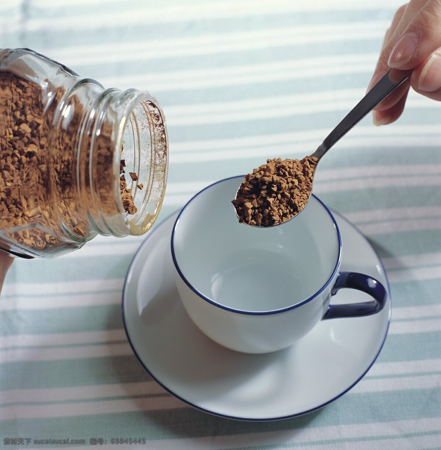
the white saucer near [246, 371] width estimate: 4.8 inches
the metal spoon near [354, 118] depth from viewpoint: 14.4 inches
